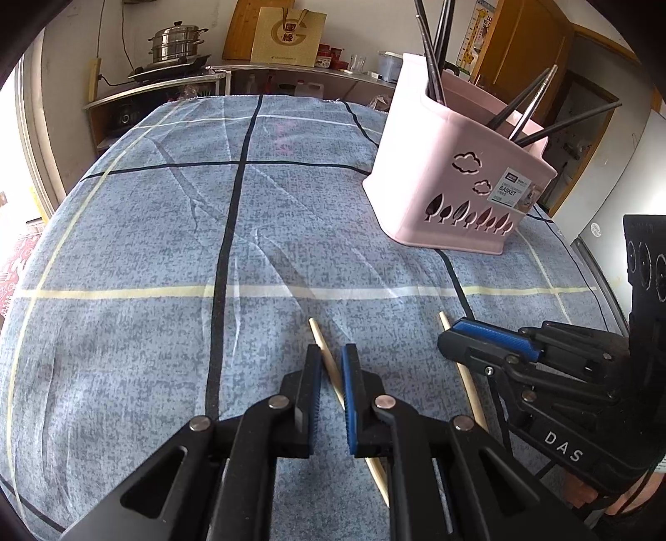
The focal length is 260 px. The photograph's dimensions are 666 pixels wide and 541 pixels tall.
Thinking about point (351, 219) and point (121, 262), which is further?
point (351, 219)

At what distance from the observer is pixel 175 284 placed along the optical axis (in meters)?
0.128

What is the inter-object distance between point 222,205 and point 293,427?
0.531 ft

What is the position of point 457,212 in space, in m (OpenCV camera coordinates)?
(0.102, -0.059, 0.180)

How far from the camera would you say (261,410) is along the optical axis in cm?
7.4

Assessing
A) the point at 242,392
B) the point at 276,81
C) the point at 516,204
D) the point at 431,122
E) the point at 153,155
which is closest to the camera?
the point at 242,392

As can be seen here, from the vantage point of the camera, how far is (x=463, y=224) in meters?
0.188

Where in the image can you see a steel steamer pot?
[177, 42]

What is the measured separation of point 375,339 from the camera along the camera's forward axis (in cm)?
13.6

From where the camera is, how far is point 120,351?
0.098m

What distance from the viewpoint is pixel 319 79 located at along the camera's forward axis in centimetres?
107.1

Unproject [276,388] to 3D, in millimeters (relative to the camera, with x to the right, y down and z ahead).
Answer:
(-24, 47, 109)

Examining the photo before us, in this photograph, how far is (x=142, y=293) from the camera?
0.394 ft

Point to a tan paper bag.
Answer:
[287,37]

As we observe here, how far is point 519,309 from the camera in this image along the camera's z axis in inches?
7.06

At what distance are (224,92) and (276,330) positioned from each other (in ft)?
3.742

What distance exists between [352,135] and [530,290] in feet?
0.962

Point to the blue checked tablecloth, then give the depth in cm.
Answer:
(145, 249), 13.7 cm

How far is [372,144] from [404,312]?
257 mm
